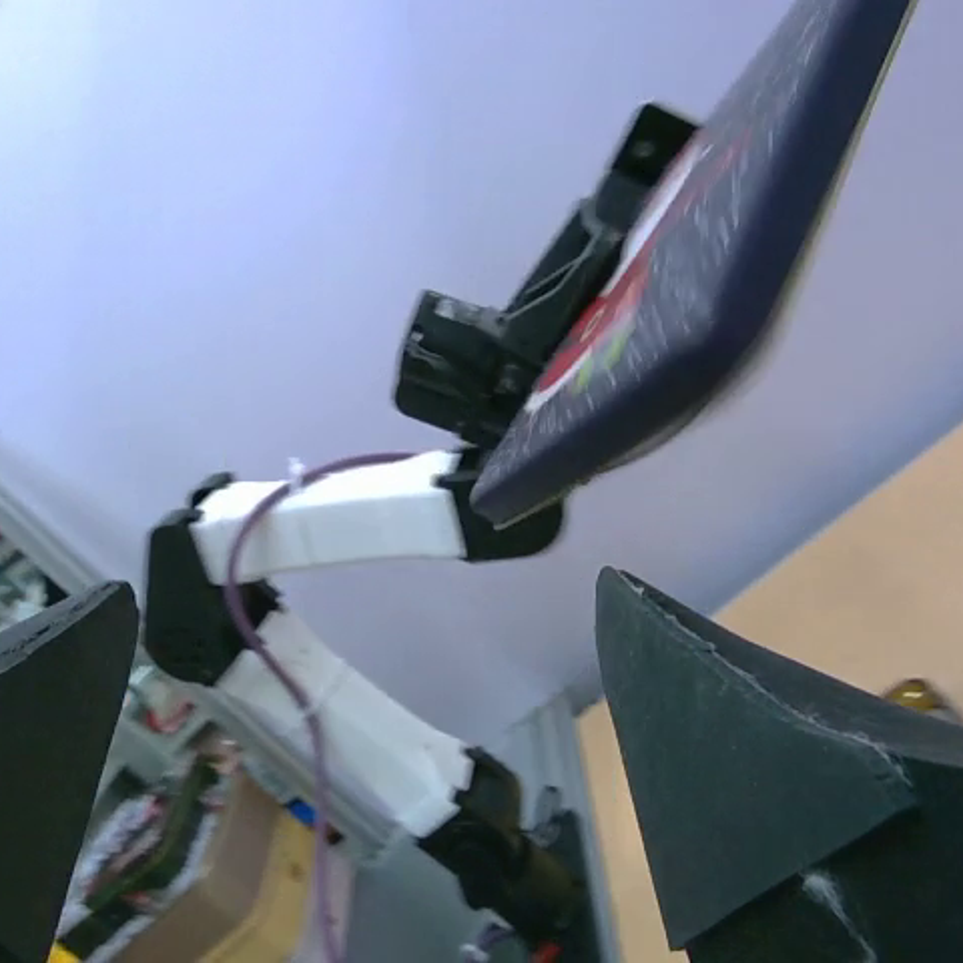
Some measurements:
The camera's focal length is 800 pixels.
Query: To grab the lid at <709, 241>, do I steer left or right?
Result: From what I can see, right.
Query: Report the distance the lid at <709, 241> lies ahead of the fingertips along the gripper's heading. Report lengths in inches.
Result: Still 2.8 in.
